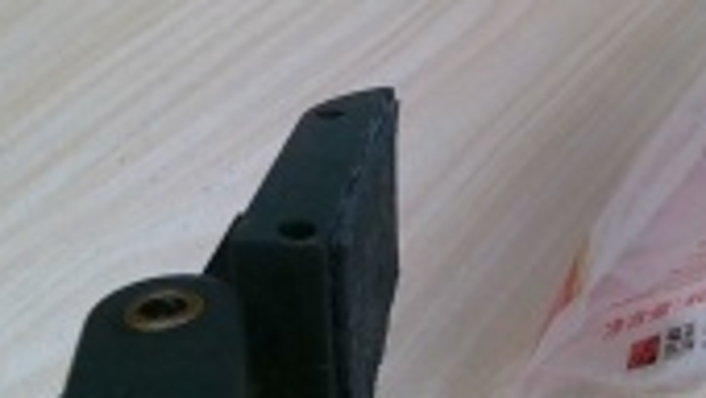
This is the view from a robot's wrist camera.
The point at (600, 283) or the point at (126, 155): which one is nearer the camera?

the point at (600, 283)

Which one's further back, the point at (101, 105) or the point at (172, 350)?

the point at (101, 105)

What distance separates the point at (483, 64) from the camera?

272 millimetres

